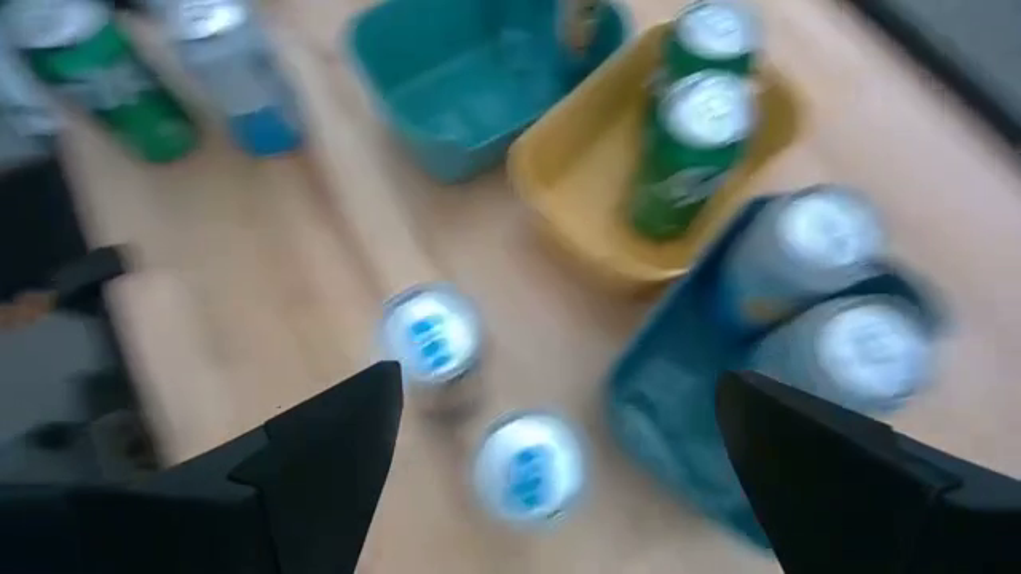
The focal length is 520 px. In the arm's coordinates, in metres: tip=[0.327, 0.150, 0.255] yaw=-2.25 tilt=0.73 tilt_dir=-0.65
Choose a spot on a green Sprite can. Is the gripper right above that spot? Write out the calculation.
Green Sprite can: at (710, 42)
Where the gripper would land: (543, 437)
Error right in the picture ≈ 0.112 m
Error up in the picture ≈ 0.242 m
Picture right, in the arm's axes = (cos(yaw), sin(yaw)) = (cos(-2.25), sin(-2.25)) = (-0.628, -0.778)
Picture up, in the arm's axes = (-sin(yaw), cos(yaw)) = (0.778, -0.628)
Move = error right · picture right + error up · picture up = 0.112 · (-0.628, -0.778) + 0.242 · (0.778, -0.628) = (0.118, -0.239) m
New position = tip + move = (0.327, 0.150) + (0.118, -0.239) = (0.445, -0.089) m
Length of the move = √(0.118² + (-0.239)²) = 0.267 m
Lined up (within 0.02 m)? 0.267 ≥ 0.02, so no
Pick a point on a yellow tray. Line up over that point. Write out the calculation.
Yellow tray: at (571, 160)
Where the gripper would land: (543, 437)
Error right in the picture ≈ 0.032 m
Error up in the picture ≈ 0.233 m
Picture right, in the arm's axes = (cos(yaw), sin(yaw)) = (cos(-2.25), sin(-2.25)) = (-0.628, -0.778)
Picture up, in the arm's axes = (-sin(yaw), cos(yaw)) = (0.778, -0.628)
Move = error right · picture right + error up · picture up = 0.032 · (-0.628, -0.778) + 0.233 · (0.778, -0.628) = (0.161, -0.171) m
New position = tip + move = (0.327, 0.150) + (0.161, -0.171) = (0.488, -0.021) m
Length of the move = √(0.161² + (-0.171)²) = 0.235 m
Lined up to begin with (within 0.02 m)? 0.235 ≥ 0.02, so no
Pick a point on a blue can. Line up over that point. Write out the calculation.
Blue can: at (220, 42)
Where the gripper would land: (543, 437)
Error right in the picture ≈ -0.203 m
Error up in the picture ≈ 0.249 m
Picture right, in the arm's axes = (cos(yaw), sin(yaw)) = (cos(-2.25), sin(-2.25)) = (-0.628, -0.778)
Picture up, in the arm's axes = (-sin(yaw), cos(yaw)) = (0.778, -0.628)
Move = error right · picture right + error up · picture up = -0.203 · (-0.628, -0.778) + 0.249 · (0.778, -0.628) = (0.321, 0.002) m
New position = tip + move = (0.327, 0.150) + (0.321, 0.002) = (0.648, 0.152) m
Length of the move = √(0.321² + 0.002²) = 0.321 m
Lined up to begin with (within 0.02 m)? 0.321 ≥ 0.02, so no
